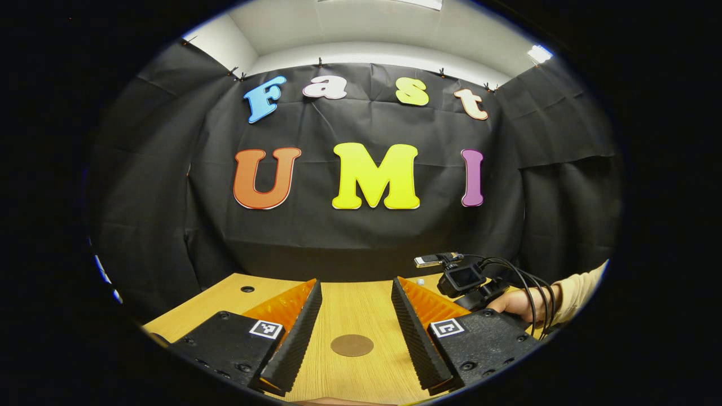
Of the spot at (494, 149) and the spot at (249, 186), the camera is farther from the spot at (494, 149).
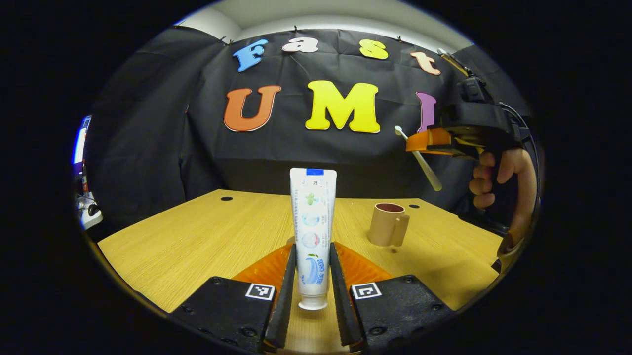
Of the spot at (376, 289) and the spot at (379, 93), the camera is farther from the spot at (379, 93).
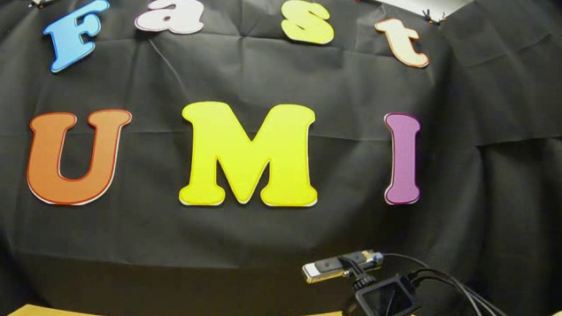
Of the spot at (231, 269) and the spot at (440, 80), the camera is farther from the spot at (440, 80).
